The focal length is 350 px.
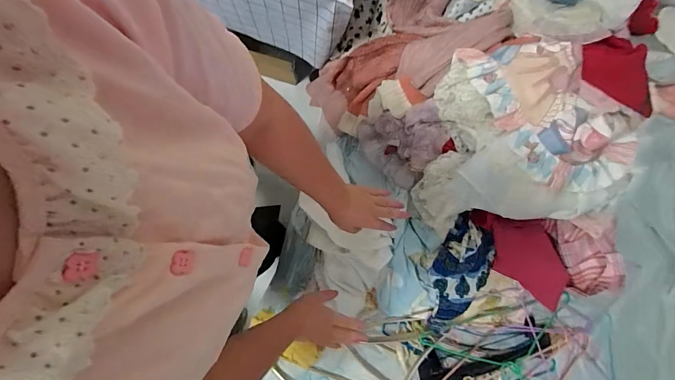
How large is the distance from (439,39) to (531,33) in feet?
0.614

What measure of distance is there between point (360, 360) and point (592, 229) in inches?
23.85

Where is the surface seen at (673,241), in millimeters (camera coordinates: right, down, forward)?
(877, 135, 871)

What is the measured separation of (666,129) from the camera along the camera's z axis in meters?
0.868

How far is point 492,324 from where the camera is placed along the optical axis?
844 millimetres

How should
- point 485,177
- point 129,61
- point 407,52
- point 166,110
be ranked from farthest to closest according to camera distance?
1. point 407,52
2. point 485,177
3. point 166,110
4. point 129,61

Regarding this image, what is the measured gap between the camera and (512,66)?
25.63 inches

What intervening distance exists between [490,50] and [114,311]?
73.9cm

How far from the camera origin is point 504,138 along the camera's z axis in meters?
0.633

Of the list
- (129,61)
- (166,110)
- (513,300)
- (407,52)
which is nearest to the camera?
(129,61)

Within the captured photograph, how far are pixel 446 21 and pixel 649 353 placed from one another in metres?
0.989

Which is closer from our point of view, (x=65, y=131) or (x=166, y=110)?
(x=65, y=131)

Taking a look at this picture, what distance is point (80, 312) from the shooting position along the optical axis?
0.582ft

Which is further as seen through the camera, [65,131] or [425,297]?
[425,297]

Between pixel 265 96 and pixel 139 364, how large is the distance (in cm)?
26.3

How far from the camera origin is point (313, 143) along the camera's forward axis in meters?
0.438

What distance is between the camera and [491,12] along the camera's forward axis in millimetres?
705

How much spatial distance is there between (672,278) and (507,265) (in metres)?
0.564

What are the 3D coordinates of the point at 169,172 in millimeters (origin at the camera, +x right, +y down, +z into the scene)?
(-105, -11, 223)

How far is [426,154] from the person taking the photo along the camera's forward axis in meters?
0.734

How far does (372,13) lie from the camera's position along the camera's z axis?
835 millimetres

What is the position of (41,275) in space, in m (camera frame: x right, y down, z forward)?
(-0.146, 0.042, 0.178)

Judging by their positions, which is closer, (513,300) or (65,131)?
(65,131)
